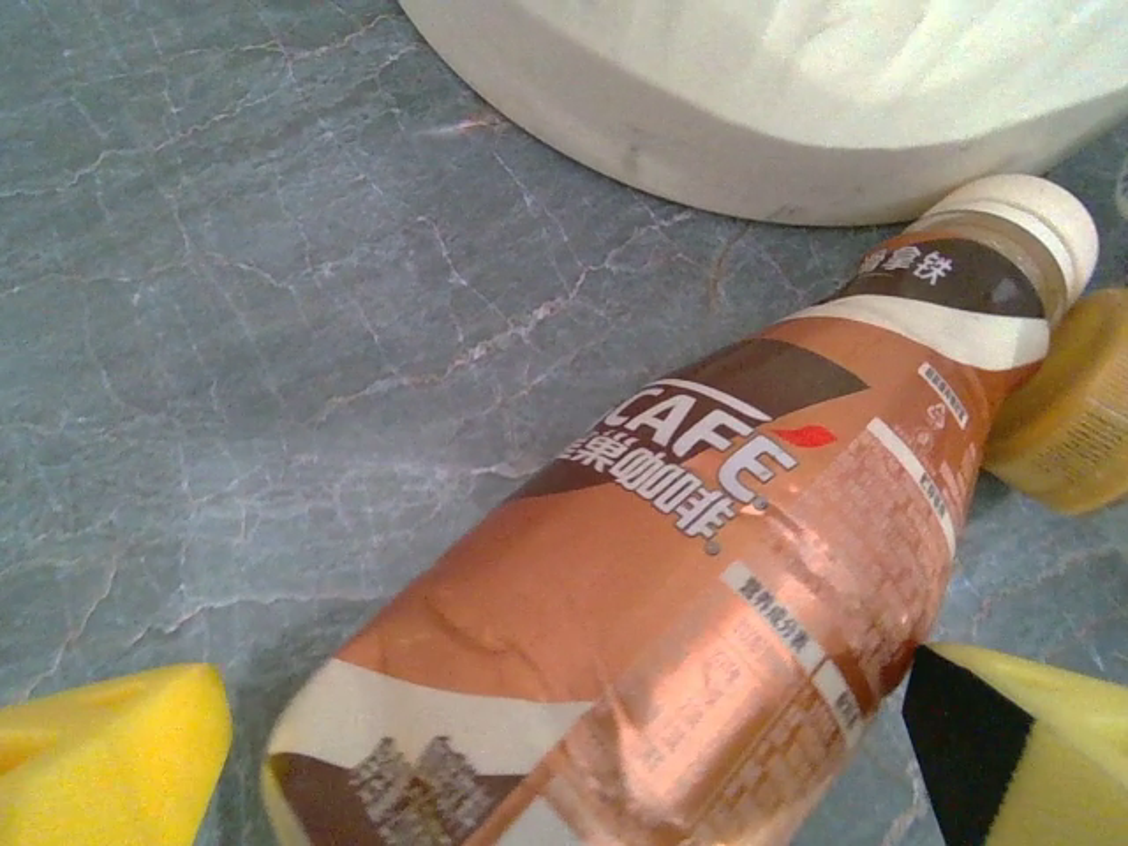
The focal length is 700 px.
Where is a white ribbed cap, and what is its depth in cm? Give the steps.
Pixel: (1035, 203)
Edge pixels: (965, 185), (1095, 263)
Size in the image = √((1095 − 965)² + (263 − 185)²) = 152 px
Actual size ≈ 2.7 cm
Distance = focal length × actual size / size in the image = 700 × 2.7 / 152 = 12.4 cm
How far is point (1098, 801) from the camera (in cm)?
6.1
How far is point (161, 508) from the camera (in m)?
0.132
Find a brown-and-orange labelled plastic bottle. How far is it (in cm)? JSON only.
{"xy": [653, 656], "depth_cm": 7.3}
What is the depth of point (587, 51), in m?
0.124
